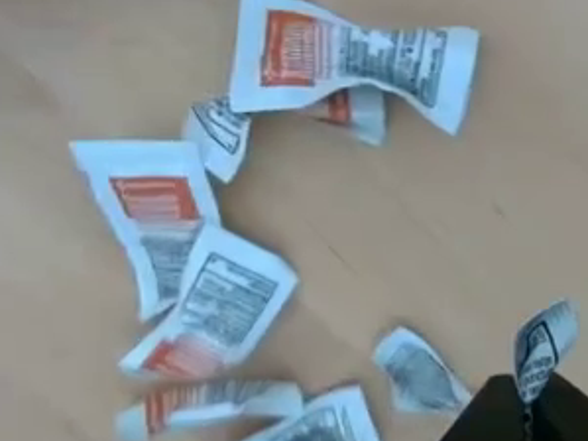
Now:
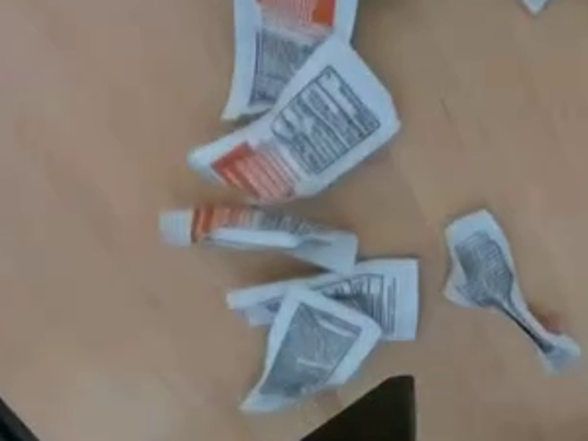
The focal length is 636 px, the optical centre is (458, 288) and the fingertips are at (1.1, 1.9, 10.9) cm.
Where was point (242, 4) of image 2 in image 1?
[118, 223]
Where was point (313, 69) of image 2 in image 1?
[199, 260]
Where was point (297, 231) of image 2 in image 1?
[240, 395]
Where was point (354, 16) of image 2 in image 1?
[216, 205]
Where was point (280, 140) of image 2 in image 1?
[193, 327]
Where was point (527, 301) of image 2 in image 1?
[468, 388]
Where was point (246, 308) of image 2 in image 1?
out of view
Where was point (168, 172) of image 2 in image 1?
[110, 379]
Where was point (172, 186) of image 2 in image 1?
[118, 388]
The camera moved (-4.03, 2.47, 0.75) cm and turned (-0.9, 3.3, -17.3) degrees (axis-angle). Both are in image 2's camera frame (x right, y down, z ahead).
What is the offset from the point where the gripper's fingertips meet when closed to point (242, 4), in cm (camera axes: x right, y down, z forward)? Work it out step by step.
In image 1: (118, 223)
Lens distortion: small
Without the rotation = (118, 223) rotated by (0.9, -3.3, 17.3) degrees = (107, 103)
Shift in x = 107 - 242 = -135 px
Pixels from centre = 107 - 458 = -351 px
Depth = (focal length * move right - pixels from centre * move ahead) / shift = (636 * (-4.03) - (-351) * 0.75) / (-135) = (-2563.08 - (-263.25)) / (-135) = -2299.83 / (-135) = 17.0 cm
Right of the camera = (x - centre x) * depth / focal length = (242 - 458) * 17.0 / 636 = -5.8 cm
Down from the camera = (y - centre y) * depth / focal length = (4 - 288) * 17.0 / 636 = -7.6 cm
From the fingertips = (right, down, depth) - fingertips = (-5.8, -7.6, 17.0) - (1.1, 1.9, 10.9) = (-6.9, -9.5, 6.1) cm
Would closing now pinch that exact spot? no
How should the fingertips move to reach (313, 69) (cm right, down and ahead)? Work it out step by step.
In image 1: (199, 260)
Lens distortion: small
Without the rotation = (199, 260) rotated by (0.9, -3.3, 17.3) degrees = (178, 166)
Shift in x = 178 - 313 = -135 px
Pixels from centre = 178 - 458 = -280 px
Depth = (focal length * move right - pixels from centre * move ahead) / shift = (636 * (-4.03) - (-280) * 0.75) / (-135) = (-2563.08 - (-210)) / (-135) = -2353.08 / (-135) = 17.4 cm
Right of the camera = (x - centre x) * depth / focal length = (313 - 458) * 17.4 / 636 = -4.0 cm
Down from the camera = (y - centre y) * depth / focal length = (69 - 288) * 17.4 / 636 = -6.0 cm
From the fingertips = (right, down, depth) - fingertips = (-4.0, -6.0, 17.4) - (1.1, 1.9, 10.9) = (-5.1, -7.9, 6.5) cm
Would closing now pinch that exact spot? no
